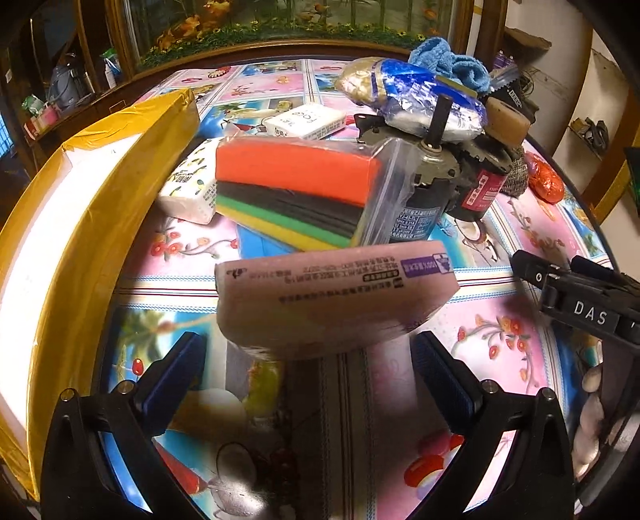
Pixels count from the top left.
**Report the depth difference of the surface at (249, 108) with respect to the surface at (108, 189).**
6.5 inches.

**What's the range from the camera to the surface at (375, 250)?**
2.9 inches.

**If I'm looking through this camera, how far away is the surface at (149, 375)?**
2.7 inches.

